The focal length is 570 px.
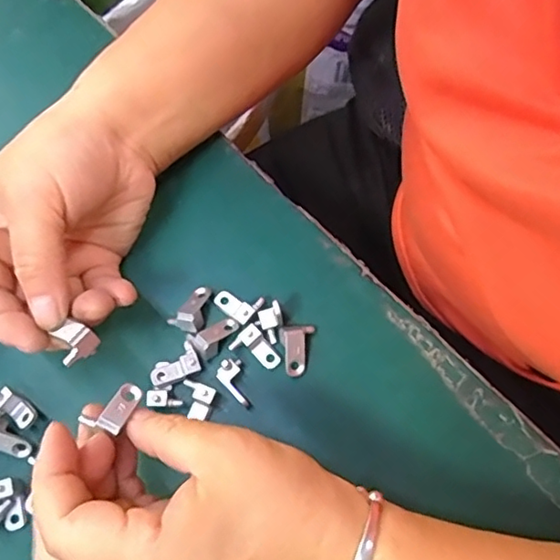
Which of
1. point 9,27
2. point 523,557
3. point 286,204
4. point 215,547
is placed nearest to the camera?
point 215,547

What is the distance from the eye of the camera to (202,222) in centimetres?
31.6

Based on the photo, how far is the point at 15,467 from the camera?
0.911ft

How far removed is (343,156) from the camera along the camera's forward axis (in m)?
0.427

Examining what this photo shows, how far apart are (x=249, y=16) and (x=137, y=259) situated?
138 millimetres

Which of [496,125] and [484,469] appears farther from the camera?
[484,469]

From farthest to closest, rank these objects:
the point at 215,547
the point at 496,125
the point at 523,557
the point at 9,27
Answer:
the point at 9,27
the point at 496,125
the point at 523,557
the point at 215,547

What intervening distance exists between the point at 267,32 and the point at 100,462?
0.750 ft

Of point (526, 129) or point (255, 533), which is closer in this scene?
point (255, 533)

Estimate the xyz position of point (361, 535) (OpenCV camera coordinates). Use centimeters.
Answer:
(2.9, 9.2, 20.0)

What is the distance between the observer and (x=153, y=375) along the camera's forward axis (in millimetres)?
283

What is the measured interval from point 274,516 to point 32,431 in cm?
14.7

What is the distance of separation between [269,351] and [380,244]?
158 mm

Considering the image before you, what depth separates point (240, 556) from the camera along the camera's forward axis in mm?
184

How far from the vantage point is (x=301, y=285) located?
30.0cm

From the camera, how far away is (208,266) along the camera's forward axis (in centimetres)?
30.7

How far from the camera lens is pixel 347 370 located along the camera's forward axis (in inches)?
11.18

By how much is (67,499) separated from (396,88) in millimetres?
331

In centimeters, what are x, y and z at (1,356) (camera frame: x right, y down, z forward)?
(-14.3, 4.0, 29.9)

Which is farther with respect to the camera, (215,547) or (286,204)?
(286,204)

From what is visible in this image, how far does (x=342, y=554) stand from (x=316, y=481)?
0.087 feet

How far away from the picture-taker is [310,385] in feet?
0.926

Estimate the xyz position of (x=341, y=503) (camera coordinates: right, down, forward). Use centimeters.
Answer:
(2.3, 8.2, 20.5)
